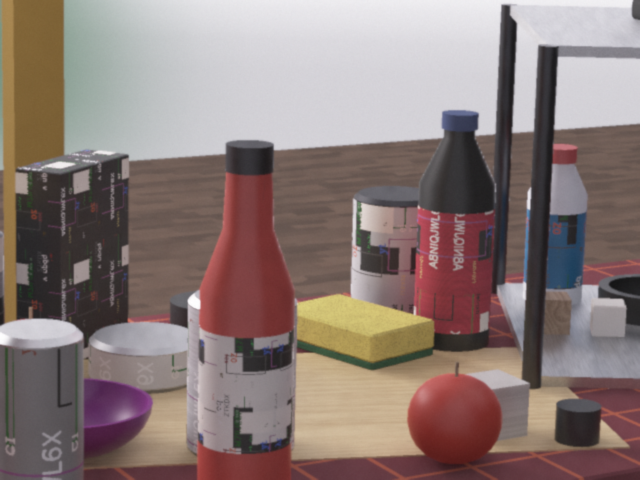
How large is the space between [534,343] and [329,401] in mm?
166

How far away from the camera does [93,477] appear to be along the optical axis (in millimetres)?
1290

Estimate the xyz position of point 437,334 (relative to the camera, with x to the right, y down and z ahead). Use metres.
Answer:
(0.096, 0.077, 1.604)

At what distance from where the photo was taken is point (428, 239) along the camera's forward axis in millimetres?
1594

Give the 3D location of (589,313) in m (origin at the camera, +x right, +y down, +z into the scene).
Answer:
(0.234, 0.064, 1.703)

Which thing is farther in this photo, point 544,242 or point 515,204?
point 515,204

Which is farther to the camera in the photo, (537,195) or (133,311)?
(133,311)

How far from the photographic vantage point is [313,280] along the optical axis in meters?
4.888

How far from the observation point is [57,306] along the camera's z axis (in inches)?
59.67

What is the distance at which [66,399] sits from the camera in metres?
1.132

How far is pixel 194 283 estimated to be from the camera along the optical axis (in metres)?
4.827

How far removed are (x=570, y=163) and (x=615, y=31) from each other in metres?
0.185

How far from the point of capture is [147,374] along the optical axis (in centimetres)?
146.2

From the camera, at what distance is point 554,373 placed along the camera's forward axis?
4.986ft

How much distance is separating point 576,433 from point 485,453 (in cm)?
8.5

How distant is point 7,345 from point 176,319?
542 millimetres

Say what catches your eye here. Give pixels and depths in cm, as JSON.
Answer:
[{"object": "bottle", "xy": [456, 238], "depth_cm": 158.3}, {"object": "can", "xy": [385, 246], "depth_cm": 166.3}]

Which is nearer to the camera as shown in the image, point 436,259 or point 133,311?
point 436,259
